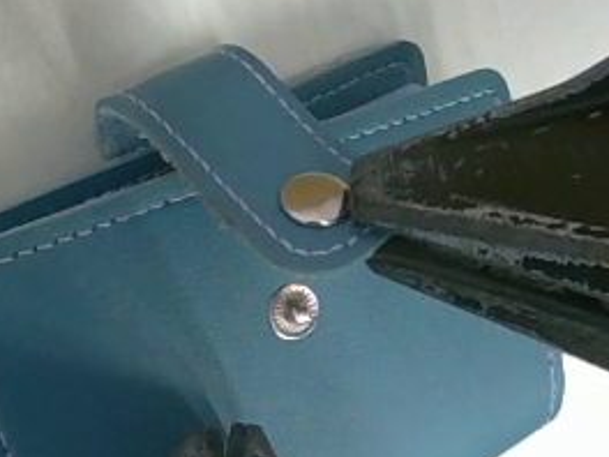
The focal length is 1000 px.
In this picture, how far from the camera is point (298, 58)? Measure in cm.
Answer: 17.1 cm
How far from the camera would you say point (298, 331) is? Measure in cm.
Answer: 15.4 cm
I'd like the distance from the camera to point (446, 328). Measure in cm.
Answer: 17.2 cm
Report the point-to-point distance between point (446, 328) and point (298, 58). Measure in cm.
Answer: 5.2 cm
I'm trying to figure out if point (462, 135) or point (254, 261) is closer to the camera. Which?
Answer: point (462, 135)
